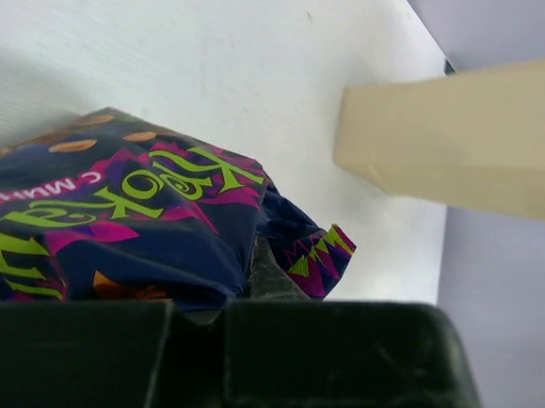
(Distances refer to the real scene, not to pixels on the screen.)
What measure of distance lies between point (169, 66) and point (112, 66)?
5.1 centimetres

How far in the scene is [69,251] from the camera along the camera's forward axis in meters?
0.090

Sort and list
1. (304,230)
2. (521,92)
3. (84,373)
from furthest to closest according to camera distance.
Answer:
(521,92)
(304,230)
(84,373)

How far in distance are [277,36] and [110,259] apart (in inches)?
14.90

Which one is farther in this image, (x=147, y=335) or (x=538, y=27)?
(x=538, y=27)

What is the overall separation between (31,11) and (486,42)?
0.809 meters

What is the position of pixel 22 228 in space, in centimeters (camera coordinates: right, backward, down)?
(-6.5, -9.4, 0.7)

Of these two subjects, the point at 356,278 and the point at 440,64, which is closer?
the point at 356,278

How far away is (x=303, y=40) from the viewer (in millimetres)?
443

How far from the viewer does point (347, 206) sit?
0.541m

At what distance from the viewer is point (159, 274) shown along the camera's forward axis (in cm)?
9.1

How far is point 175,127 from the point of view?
0.320 meters

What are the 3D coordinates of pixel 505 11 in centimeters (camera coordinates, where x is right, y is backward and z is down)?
(41.4, -65.6, -34.2)

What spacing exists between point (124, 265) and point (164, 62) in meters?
0.261

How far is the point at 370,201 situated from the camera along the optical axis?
59.0 cm

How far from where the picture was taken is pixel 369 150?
0.471 metres

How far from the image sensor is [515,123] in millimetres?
381

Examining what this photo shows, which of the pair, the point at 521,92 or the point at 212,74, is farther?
the point at 521,92

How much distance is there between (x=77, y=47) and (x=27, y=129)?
0.069m

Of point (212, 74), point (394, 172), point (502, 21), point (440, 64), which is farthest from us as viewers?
point (440, 64)

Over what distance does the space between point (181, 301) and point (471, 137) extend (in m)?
0.408

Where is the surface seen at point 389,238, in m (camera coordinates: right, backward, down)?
(0.203, -0.649, 0.060)

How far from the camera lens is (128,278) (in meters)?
0.090
